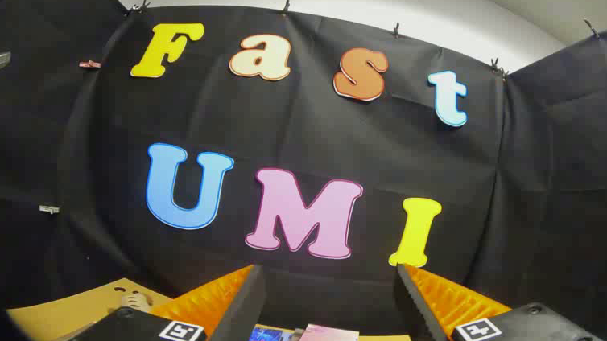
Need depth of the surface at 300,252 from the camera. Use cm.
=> 84.9
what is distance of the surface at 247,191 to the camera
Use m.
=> 0.875
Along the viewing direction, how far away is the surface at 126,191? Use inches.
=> 34.9
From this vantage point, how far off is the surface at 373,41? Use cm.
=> 99.8
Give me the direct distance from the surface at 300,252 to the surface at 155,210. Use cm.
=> 55.9
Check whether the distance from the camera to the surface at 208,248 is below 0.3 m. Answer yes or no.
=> No
